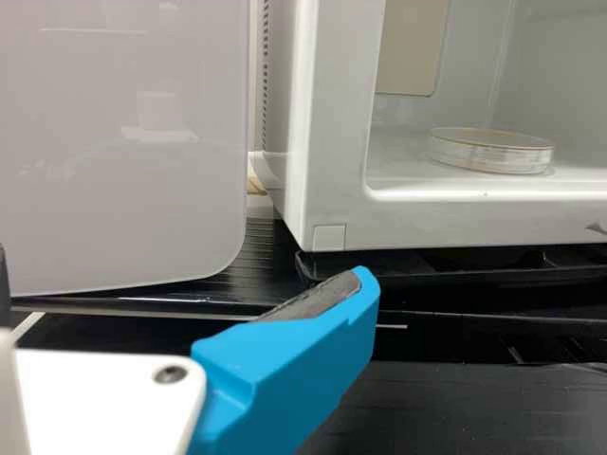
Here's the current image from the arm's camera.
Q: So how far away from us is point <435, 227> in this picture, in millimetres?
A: 212
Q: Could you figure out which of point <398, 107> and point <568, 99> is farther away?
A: point <398, 107>
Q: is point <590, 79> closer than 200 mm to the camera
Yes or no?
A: no
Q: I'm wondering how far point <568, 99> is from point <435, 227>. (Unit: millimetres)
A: 258
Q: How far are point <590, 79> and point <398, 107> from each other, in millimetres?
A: 173
